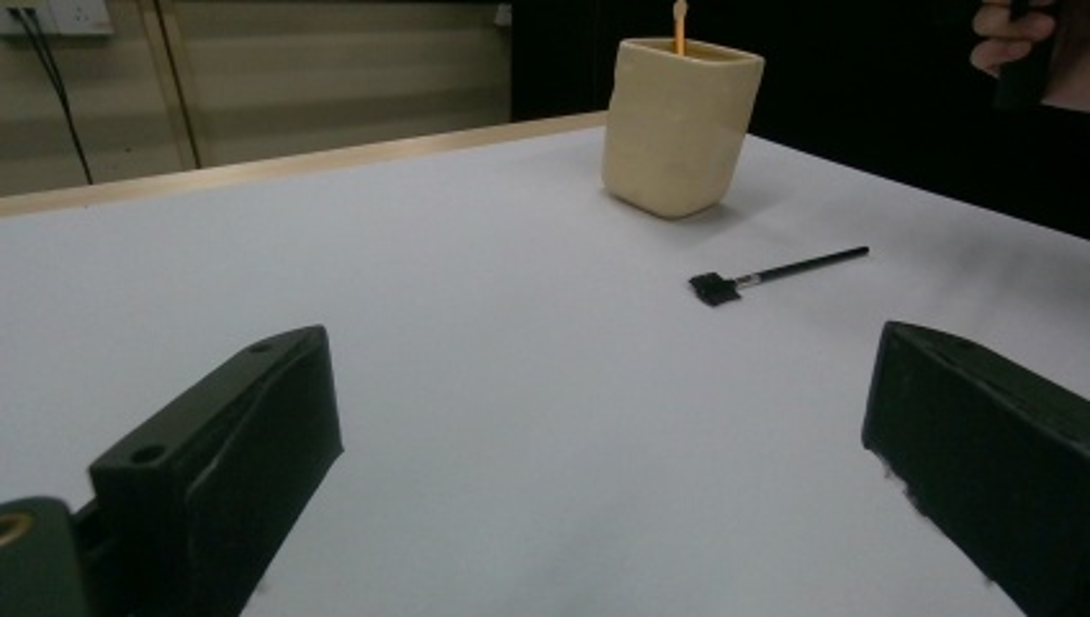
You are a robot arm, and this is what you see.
### Quick check: width of the cup? Roughly is fine. Use a full sentence.
The cup has a width of 97 mm.

### Let me check the distance from the cup @ x=677, y=122 to the black brush @ x=772, y=273. Roughly is fine. Use a full sentence.
From the cup to the black brush it is 117 mm.

